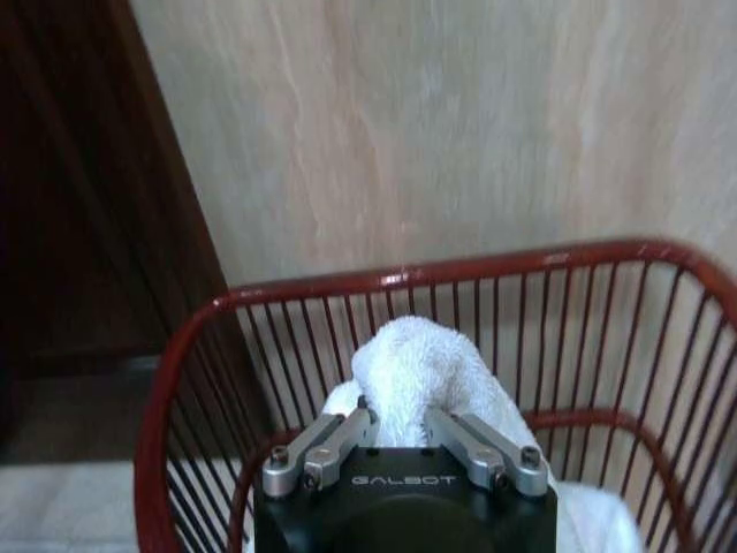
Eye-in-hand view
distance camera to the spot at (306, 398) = 43.3 cm
